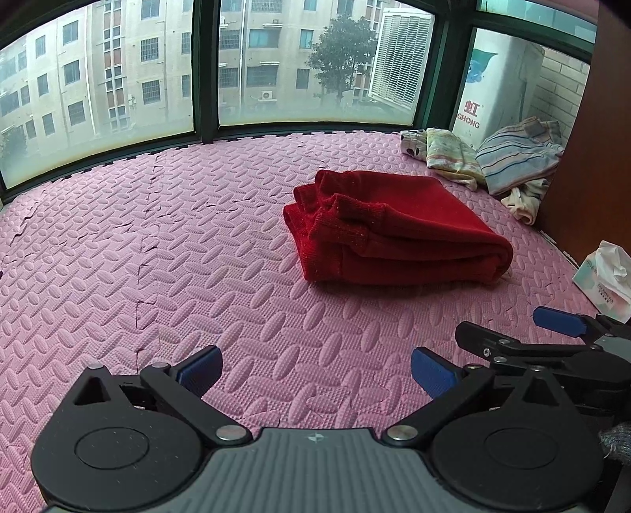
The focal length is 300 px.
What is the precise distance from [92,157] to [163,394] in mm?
711

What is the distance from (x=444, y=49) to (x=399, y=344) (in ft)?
2.644

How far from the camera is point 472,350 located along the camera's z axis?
170 millimetres

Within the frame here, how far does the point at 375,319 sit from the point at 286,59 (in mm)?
617

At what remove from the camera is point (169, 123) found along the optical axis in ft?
1.768

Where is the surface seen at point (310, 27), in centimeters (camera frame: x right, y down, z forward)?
(-1.5, -57.4, 49.0)

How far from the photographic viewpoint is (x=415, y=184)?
0.348 m

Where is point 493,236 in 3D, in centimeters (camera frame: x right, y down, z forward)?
(19.6, -4.7, 28.4)

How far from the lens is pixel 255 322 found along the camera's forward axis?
0.249m

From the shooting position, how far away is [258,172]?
0.459 metres

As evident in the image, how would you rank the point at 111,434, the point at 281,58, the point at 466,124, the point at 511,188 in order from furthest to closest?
the point at 466,124 → the point at 281,58 → the point at 511,188 → the point at 111,434

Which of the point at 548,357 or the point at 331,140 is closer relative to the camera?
the point at 548,357

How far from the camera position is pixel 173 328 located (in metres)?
0.234

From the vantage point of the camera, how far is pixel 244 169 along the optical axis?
46.3 centimetres

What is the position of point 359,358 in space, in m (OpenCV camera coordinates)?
(0.034, 0.065, 0.231)

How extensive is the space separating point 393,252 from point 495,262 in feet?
0.466

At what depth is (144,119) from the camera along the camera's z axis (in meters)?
0.505

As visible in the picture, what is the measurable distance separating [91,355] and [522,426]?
0.963ft

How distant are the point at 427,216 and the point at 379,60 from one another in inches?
22.77

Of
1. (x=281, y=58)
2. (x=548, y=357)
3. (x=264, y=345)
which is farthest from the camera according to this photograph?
(x=281, y=58)

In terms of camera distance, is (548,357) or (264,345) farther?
(264,345)

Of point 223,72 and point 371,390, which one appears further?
point 223,72

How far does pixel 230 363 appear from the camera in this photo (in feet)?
0.713
